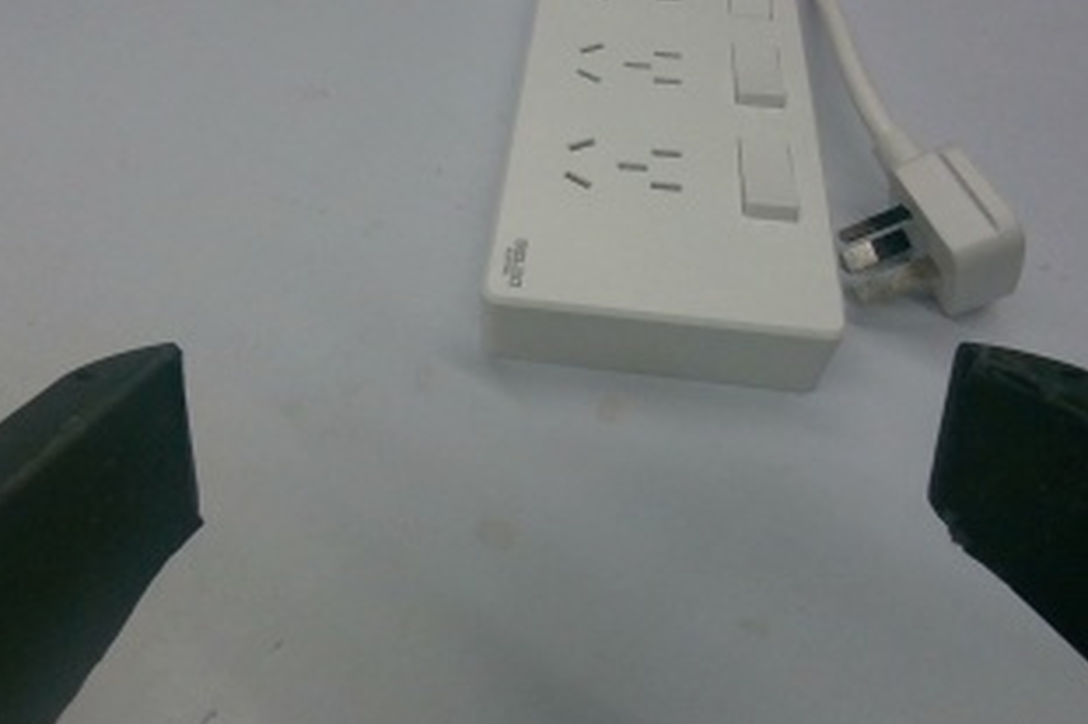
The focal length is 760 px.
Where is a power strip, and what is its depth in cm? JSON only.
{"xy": [662, 260], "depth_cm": 18.8}
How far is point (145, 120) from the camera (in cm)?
25.8
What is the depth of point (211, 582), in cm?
16.8
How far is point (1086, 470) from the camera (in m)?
0.070
